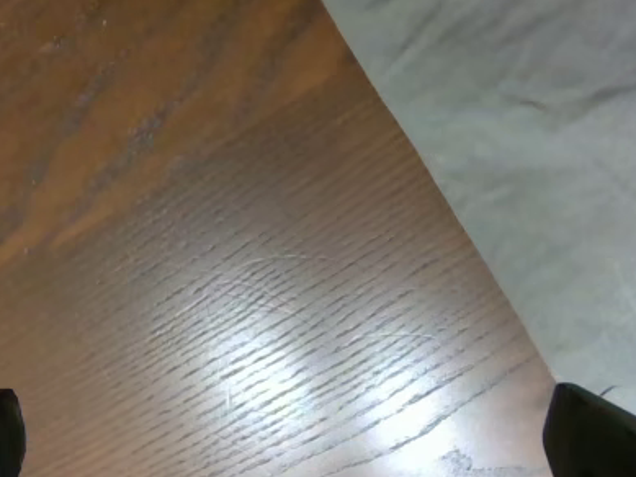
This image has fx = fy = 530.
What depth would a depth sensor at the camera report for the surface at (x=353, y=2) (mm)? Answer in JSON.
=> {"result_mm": 189}
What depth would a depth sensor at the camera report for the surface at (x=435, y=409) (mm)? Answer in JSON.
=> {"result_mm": 248}
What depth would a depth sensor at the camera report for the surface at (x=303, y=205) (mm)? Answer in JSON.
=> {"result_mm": 213}
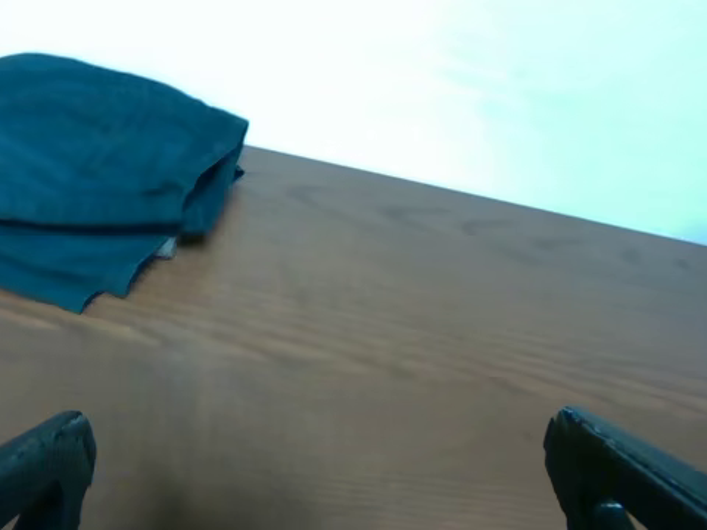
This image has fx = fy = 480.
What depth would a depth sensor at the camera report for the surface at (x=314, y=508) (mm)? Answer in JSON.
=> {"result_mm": 246}
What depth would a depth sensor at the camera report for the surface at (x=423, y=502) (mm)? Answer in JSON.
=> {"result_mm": 268}
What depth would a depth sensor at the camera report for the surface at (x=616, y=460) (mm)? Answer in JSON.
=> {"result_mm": 77}
